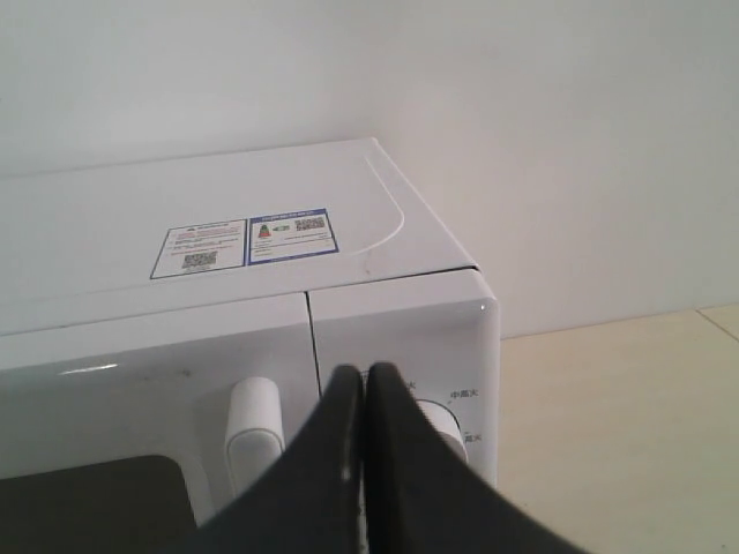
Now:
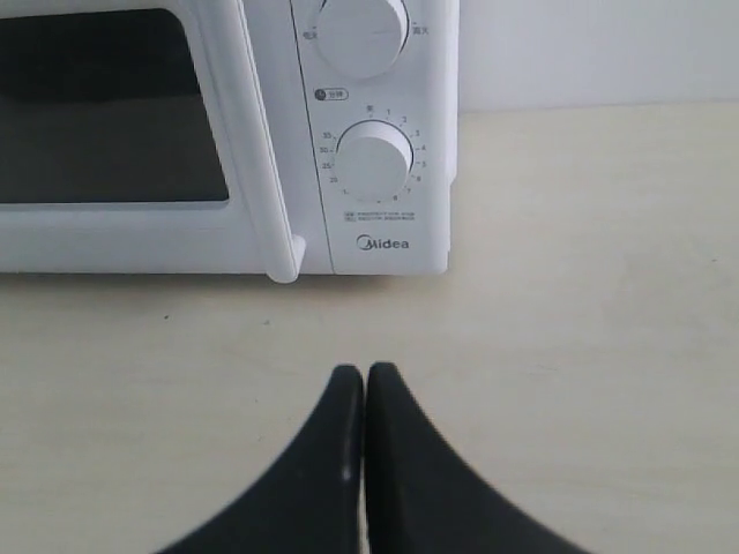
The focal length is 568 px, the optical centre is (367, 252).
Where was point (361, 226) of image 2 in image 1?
out of view
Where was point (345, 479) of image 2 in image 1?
on the gripper
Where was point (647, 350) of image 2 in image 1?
out of view
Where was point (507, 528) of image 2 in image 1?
on the gripper
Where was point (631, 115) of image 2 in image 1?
[559, 349]
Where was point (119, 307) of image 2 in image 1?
out of view
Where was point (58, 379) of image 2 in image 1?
out of view
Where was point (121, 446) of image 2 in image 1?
out of view
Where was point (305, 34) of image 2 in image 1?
hidden
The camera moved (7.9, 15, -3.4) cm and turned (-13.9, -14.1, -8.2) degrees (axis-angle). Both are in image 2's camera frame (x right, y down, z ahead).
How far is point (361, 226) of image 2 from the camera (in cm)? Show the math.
In image 1: out of view, so can't triangulate
Estimated depth ≈ 38.3 cm
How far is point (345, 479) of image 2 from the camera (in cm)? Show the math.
In image 1: it moves with the camera, so can't triangulate
Estimated depth ≈ 7.5 cm
